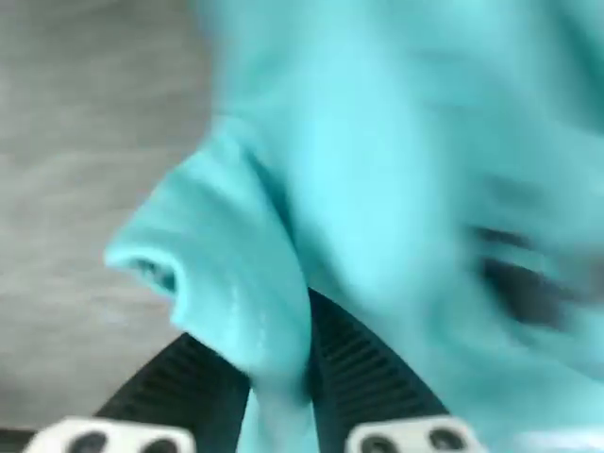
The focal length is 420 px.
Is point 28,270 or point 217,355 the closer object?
point 217,355

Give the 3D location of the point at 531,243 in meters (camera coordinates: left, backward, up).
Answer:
(-0.067, -0.129, -0.005)

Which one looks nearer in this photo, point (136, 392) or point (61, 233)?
point (136, 392)

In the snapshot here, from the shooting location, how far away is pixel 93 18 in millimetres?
107

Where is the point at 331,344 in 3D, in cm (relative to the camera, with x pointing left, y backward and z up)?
(-0.5, -10.6, -2.9)

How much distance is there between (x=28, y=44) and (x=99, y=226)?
2.05 inches

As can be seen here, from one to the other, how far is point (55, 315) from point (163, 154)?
0.222 feet

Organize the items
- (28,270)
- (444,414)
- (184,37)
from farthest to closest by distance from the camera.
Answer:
(28,270), (184,37), (444,414)

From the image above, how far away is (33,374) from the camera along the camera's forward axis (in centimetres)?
14.8

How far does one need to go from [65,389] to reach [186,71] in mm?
119

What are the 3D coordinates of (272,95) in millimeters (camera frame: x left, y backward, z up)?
(10, -109, 34)

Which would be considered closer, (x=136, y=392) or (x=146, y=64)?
(x=136, y=392)

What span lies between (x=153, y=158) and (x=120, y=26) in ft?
0.112

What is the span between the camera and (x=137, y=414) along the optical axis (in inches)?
3.07

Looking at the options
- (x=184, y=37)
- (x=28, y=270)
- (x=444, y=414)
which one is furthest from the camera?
(x=28, y=270)

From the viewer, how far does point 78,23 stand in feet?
0.353

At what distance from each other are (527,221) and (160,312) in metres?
0.119

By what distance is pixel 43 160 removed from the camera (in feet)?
0.397

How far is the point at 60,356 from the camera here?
146 millimetres

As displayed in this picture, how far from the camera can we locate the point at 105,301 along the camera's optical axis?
0.140m

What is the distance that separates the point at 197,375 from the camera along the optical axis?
0.093 metres

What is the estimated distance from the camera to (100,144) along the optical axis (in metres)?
0.120

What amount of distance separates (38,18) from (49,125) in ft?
0.089
